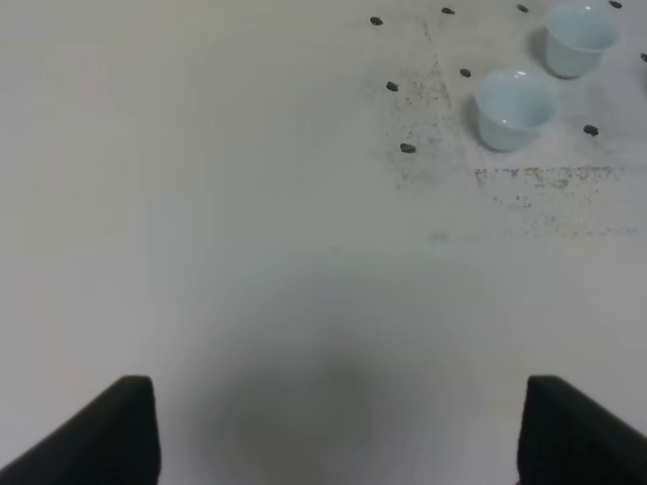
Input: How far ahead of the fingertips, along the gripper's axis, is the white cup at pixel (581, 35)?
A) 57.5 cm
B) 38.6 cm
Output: B
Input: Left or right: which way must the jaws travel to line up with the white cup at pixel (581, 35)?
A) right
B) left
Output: A
